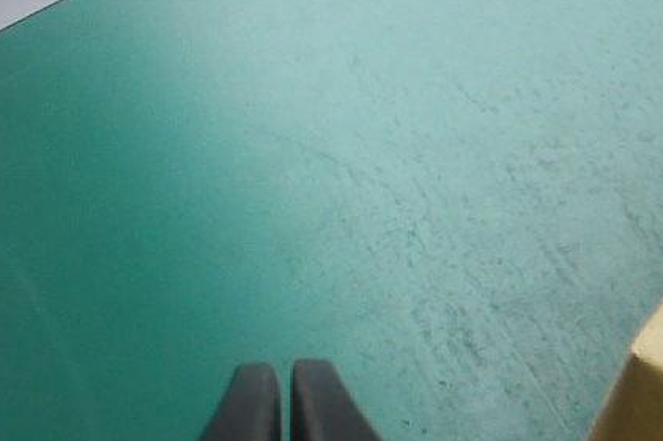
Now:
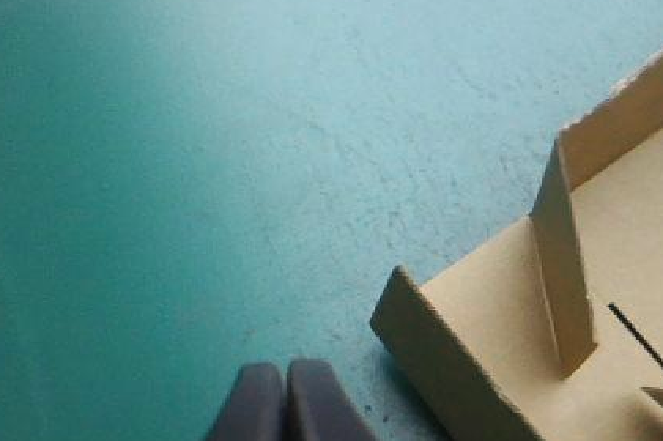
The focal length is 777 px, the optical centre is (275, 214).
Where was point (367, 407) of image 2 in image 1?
[405, 421]
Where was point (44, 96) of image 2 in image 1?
[68, 154]
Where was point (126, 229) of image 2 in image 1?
[159, 273]
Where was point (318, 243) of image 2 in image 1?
[342, 269]
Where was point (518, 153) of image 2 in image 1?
[524, 162]
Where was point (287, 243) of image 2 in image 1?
[312, 272]
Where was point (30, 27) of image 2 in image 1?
[47, 88]
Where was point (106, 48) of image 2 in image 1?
[120, 100]
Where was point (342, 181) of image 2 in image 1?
[358, 207]
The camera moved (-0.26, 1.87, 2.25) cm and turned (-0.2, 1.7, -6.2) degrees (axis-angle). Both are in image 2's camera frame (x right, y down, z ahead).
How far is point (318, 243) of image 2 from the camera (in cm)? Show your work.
In image 1: (342, 269)
Lens distortion: small
Without the rotation = (342, 269) rotated by (0.2, -1.7, 6.2) degrees = (313, 272)
Parallax in y = 272 - 243 = 29 px
Pixels from centre = 272 - 214 = 58 px
Depth = (focal length * move down - pixels from centre * move ahead) / parallax = (777 * 1.87 - 58 * 2.25) / 29 = (1452.99 - 130.5) / 29 = 1322.49 / 29 = 45.6 cm
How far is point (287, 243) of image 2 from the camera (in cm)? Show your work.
In image 1: (312, 272)
Lens distortion: small
Without the rotation = (312, 272) rotated by (0.2, -1.7, 6.2) degrees = (283, 272)
Parallax in y = 272 - 243 = 29 px
Pixels from centre = 272 - 214 = 58 px
Depth = (focal length * move down - pixels from centre * move ahead) / parallax = (777 * 1.87 - 58 * 2.25) / 29 = (1452.99 - 130.5) / 29 = 1322.49 / 29 = 45.6 cm
